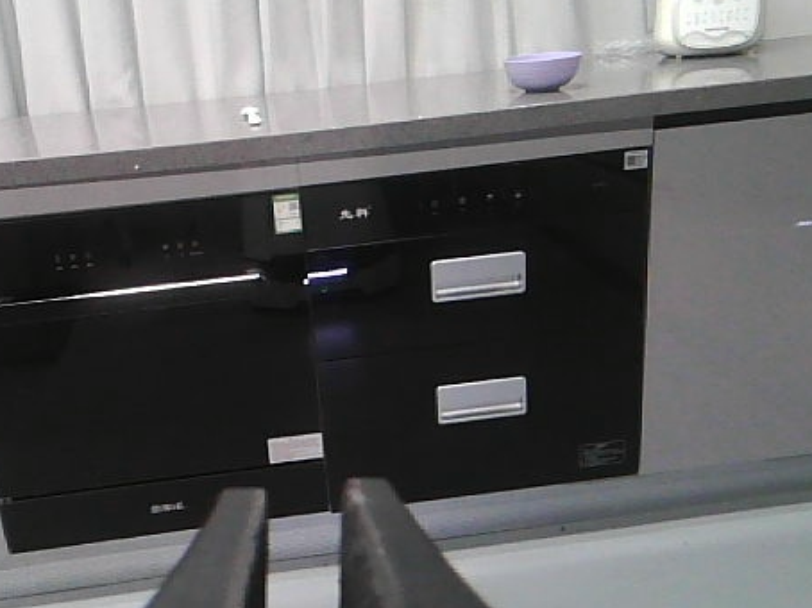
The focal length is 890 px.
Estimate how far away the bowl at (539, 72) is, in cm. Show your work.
True span ≈ 11.4 cm
Edges: (509, 76), (579, 69)
Span in pixels = √((579 − 509)² + (76 − 69)²) = 70 px
Distance = focal length × true span / span in pixels = 890 × 11.4 / 70 = 144.9 cm
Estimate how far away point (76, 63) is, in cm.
195.5
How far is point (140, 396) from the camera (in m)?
1.540
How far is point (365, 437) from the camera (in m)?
1.606
